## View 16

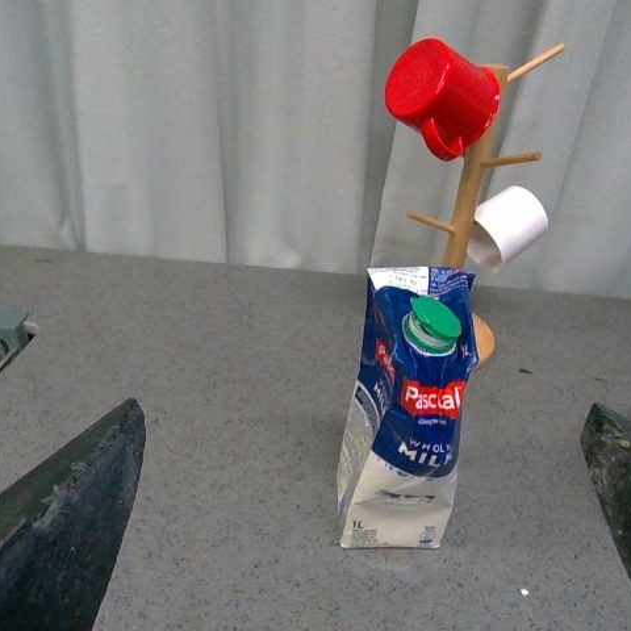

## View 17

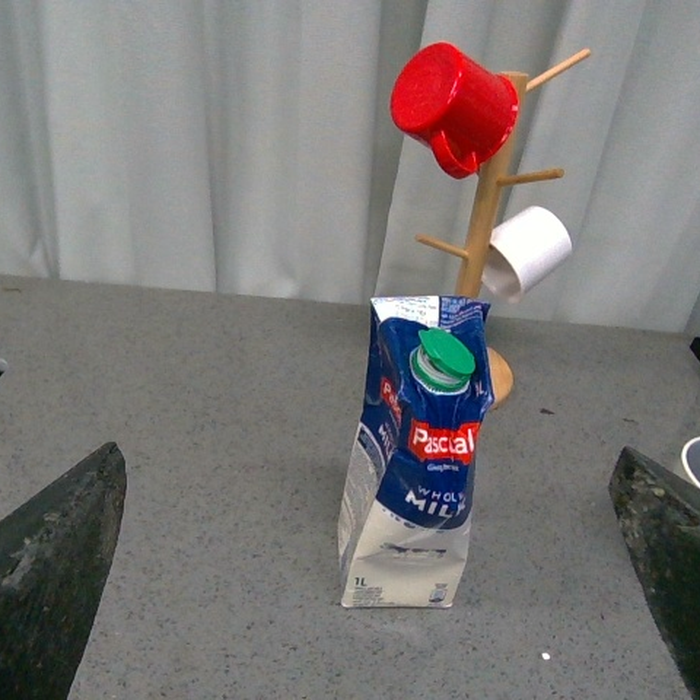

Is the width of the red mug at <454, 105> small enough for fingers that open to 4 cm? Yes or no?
no
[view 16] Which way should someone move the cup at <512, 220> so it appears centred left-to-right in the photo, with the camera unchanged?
left
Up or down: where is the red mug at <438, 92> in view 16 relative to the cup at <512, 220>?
up
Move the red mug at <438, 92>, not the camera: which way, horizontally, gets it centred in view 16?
left
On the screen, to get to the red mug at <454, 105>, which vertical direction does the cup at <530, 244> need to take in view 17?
up
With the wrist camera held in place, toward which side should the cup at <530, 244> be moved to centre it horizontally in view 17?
left
